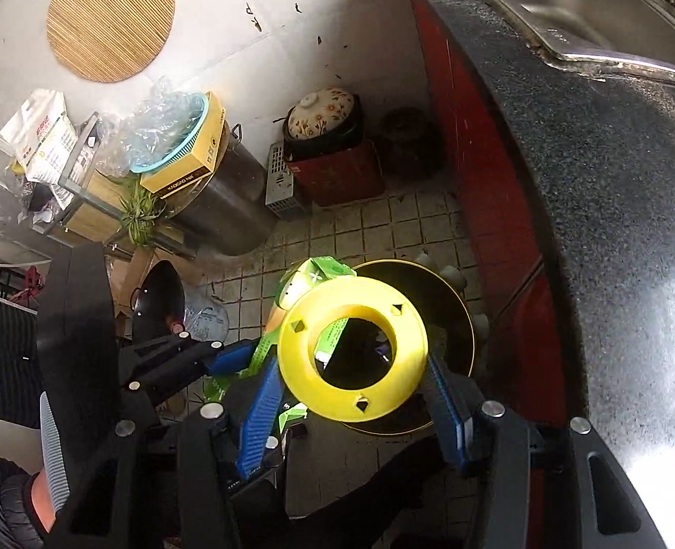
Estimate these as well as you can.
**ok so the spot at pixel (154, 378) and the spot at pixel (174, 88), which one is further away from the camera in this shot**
the spot at pixel (174, 88)

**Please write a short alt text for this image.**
Wrist-camera view of a gripper over a round bin beside a kitchen counter.

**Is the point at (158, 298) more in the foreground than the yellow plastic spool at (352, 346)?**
no

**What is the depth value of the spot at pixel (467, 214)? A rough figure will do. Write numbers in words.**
twenty-nine inches

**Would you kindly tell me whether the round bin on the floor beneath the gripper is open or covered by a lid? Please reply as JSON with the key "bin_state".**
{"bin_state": "open"}

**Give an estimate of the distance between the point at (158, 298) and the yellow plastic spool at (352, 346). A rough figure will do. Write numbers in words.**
twenty-eight inches

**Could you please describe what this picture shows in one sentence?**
A gripper with blue-padded fingers is seen from above in a kitchen with a tiled floor, a dark speckled countertop with red panels below it, a round bin, and assorted household items along the wall.

